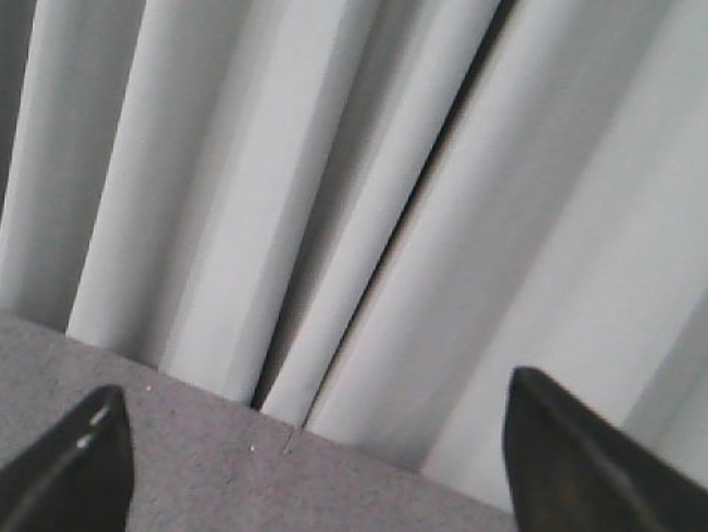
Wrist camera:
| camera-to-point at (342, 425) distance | 67.2 centimetres |
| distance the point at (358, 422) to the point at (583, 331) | 21.0 centimetres |
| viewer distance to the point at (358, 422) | 67.2 centimetres |
